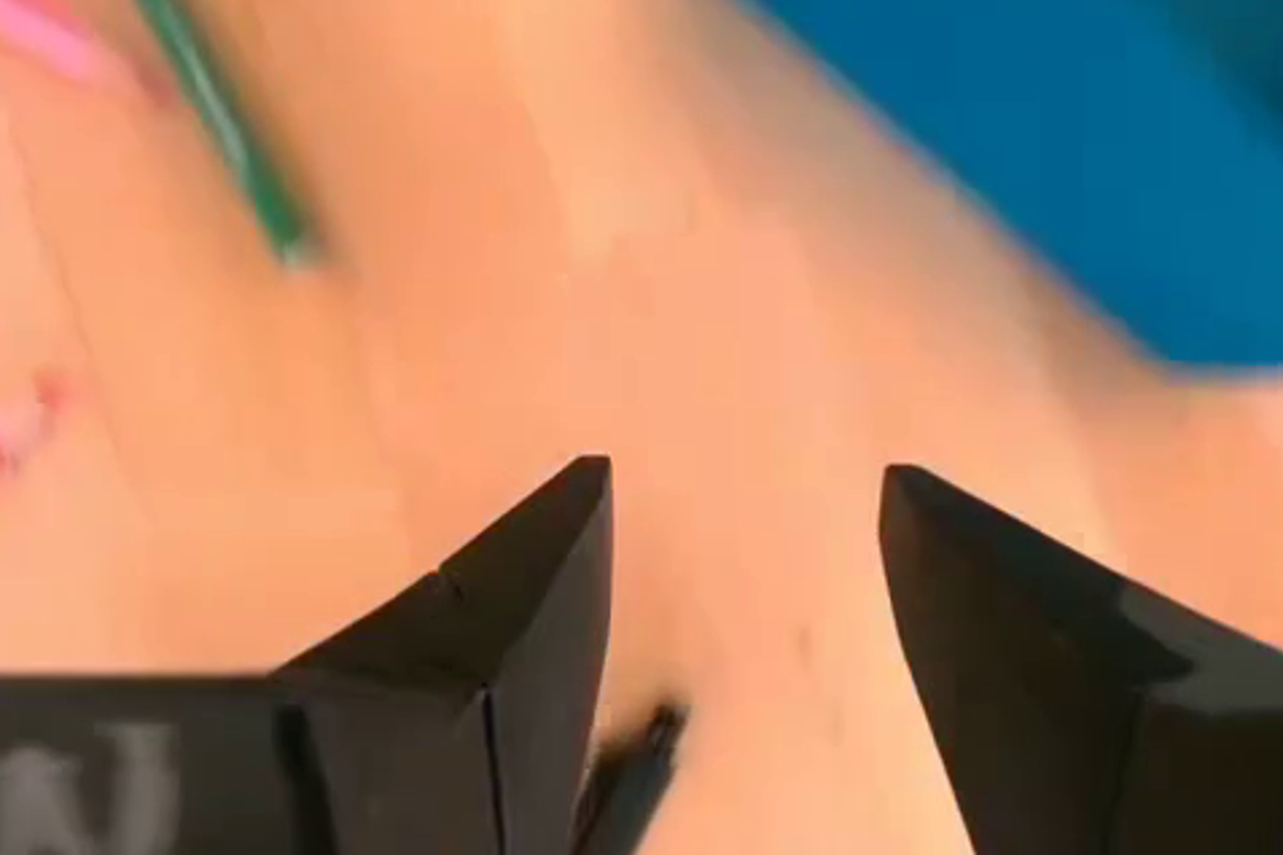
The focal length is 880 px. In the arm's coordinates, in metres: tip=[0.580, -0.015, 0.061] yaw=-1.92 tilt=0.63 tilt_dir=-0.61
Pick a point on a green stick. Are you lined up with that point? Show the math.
Green stick: pixel (197, 73)
Spot straight below the gripper: (648, 544)
Offset right in the image ≈ -0.087 m
Offset up in the image ≈ 0.084 m
Image right, in the arm's axes = (cos(yaw), sin(yaw)) = (cos(-1.92), sin(-1.92)) = (-0.342, -0.940)
Image up, in the arm's axes = (-sin(yaw), cos(yaw)) = (0.940, -0.342)
Move = offset right × image right + offset up × image up = -0.087 × (-0.342, -0.940) + 0.084 × (0.940, -0.342) = (0.109, 0.053) m
New position = tip + move = (0.580, -0.015) + (0.109, 0.053) = (0.689, 0.038) m
Length of the move = √(0.109² + 0.053²) = 0.121 m
Lined up (within 0.02 m)? 0.121 ≥ 0.02, so no
